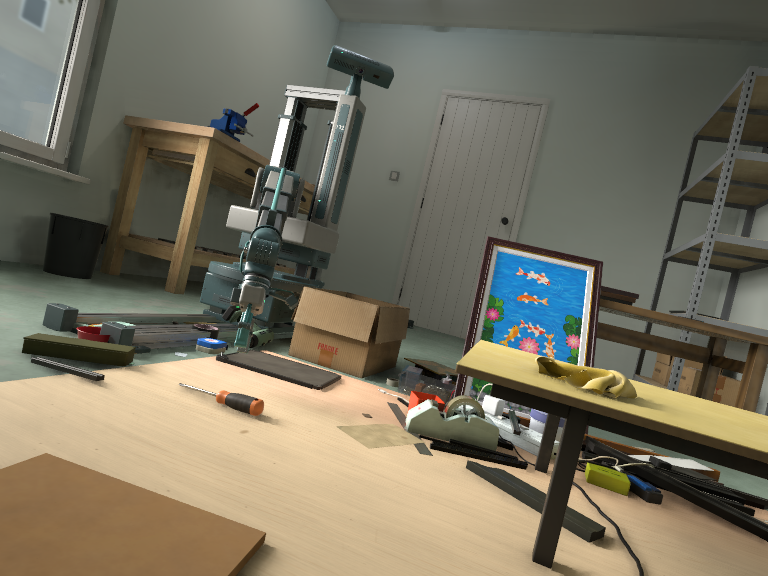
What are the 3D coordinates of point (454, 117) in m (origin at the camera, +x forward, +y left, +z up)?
(3.988, -0.604, 1.460)

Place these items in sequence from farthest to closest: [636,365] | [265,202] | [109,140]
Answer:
[636,365] → [109,140] → [265,202]

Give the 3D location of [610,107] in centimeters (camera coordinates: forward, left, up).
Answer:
(359.9, -175.0, 139.5)

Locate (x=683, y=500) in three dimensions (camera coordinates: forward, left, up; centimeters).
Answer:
(101.8, -65.5, -46.5)

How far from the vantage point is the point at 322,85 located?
436.8 centimetres

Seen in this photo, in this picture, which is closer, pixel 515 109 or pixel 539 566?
pixel 539 566

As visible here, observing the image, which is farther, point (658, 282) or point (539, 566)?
point (658, 282)

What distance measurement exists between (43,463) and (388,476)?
18.88 inches

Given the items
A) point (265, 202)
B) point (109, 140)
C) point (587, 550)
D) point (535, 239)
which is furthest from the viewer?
point (535, 239)

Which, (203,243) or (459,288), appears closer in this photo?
(203,243)

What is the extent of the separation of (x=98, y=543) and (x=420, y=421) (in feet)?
2.270

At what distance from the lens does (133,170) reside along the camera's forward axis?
258.1 cm

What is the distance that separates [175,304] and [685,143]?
3606 mm

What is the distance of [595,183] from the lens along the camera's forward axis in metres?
3.600

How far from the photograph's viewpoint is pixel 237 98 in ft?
11.028

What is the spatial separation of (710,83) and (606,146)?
80.0 cm

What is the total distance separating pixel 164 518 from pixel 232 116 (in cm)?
233.2

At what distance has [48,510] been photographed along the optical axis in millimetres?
469

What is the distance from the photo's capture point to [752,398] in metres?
1.471

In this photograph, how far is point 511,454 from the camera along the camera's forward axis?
3.453 ft

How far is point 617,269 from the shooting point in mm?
3516

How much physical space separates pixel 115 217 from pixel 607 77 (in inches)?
142.19

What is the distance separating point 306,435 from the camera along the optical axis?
0.871 meters
